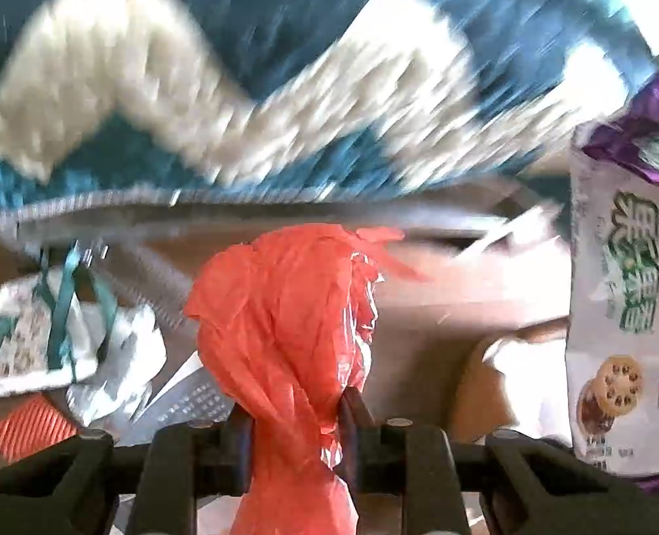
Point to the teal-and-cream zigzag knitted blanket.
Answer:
(187,64)

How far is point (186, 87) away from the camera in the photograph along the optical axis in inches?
9.04

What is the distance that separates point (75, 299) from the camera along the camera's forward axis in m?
0.47

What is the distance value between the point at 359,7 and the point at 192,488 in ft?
0.79

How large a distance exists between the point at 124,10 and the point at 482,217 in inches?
18.66

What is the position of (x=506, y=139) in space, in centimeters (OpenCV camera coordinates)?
(13.0, -9.4, 33.5)

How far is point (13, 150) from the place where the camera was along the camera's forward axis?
0.835ft

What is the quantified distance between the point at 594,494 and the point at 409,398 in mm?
553

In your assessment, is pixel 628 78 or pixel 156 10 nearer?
pixel 156 10

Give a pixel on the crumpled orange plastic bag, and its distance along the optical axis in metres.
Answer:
(288, 346), 0.140 metres

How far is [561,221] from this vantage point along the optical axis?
50.7cm

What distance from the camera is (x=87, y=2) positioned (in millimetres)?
184

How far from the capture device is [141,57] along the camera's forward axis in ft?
0.68

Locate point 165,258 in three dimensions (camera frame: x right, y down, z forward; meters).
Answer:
(-0.189, -0.011, 0.545)

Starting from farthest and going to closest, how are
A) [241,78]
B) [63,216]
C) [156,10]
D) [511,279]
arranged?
1. [511,279]
2. [63,216]
3. [241,78]
4. [156,10]

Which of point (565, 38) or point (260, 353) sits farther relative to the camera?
point (565, 38)

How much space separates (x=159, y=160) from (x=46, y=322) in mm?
285

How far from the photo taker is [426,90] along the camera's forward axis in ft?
0.89

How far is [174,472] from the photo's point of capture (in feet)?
0.25
